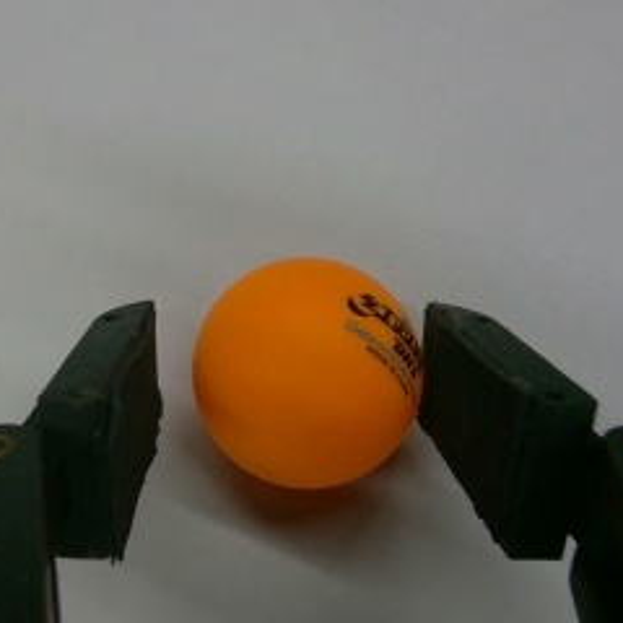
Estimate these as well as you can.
Question: In the real world, how wide is the orange ball, in mm? Tell me briefly.
Answer: The real-world width of the orange ball is close to 34 millimeters.

